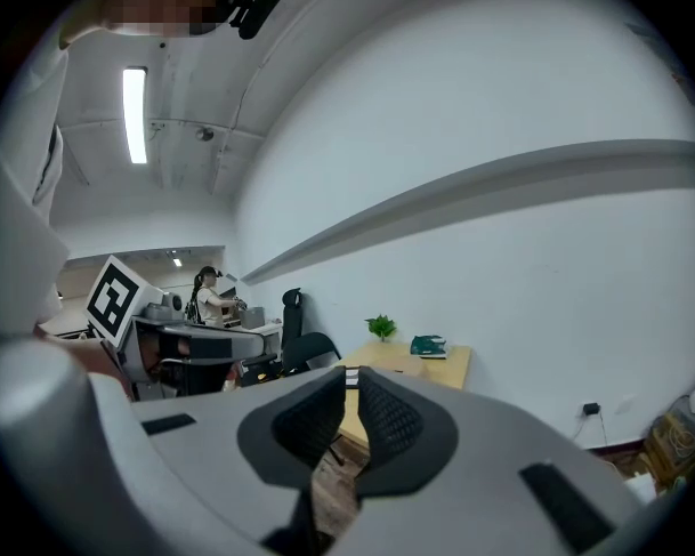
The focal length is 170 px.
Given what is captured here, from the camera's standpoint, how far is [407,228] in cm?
86.7

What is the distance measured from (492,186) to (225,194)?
3.956 meters

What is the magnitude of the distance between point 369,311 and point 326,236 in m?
0.614

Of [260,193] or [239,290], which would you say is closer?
[260,193]

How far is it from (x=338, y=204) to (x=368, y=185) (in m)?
0.226

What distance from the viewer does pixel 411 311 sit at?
0.895m

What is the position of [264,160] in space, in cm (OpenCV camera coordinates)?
(-102.7, -144.8, 178.9)

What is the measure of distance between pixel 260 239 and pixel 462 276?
1.994 meters

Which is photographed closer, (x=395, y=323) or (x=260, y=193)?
(x=395, y=323)

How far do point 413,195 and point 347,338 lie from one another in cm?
104.4

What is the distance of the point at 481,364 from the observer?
64.8 cm

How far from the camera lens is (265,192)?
1.752 m

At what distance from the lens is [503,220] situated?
0.553 meters

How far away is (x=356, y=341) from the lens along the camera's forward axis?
1.206 meters

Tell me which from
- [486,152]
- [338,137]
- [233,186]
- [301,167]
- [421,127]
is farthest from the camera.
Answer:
[233,186]

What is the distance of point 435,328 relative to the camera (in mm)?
808

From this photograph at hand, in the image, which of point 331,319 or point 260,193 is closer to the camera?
point 331,319

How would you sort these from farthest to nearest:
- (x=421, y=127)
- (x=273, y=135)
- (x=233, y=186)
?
(x=233, y=186), (x=273, y=135), (x=421, y=127)

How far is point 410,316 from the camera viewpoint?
90.4 centimetres

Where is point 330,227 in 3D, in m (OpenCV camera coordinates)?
(-0.108, -0.315, 1.059)

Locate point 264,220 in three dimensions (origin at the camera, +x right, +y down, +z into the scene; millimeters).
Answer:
(-934, -643, 1795)

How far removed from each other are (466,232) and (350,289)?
78.4 cm

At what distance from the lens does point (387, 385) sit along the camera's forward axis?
8.1 cm
